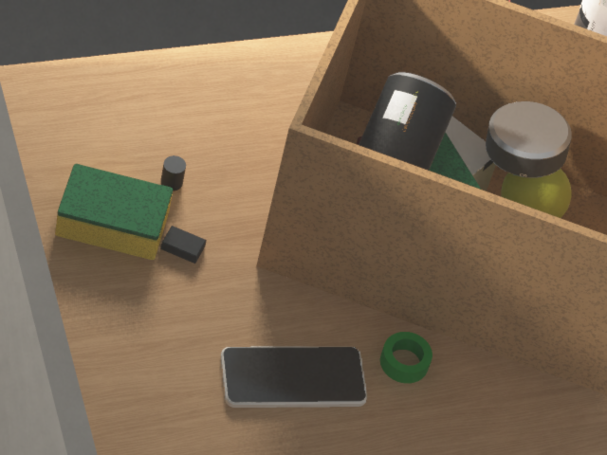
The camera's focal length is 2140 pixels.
From the viewpoint of this shot, is the can at (409, 119) under 11 ft away?
(1) No (2) Yes
2

Checking: how far is the sponge at (113, 211) from my camera right now?
(1) 7.1 ft (2) 10.4 ft
1

Depth to the cap at (174, 172), please.
(1) 4.6 ft (2) 7.2 ft
2

I'd like the distance from the camera to point (263, 426).
(1) 4.7 ft (2) 6.8 ft
2

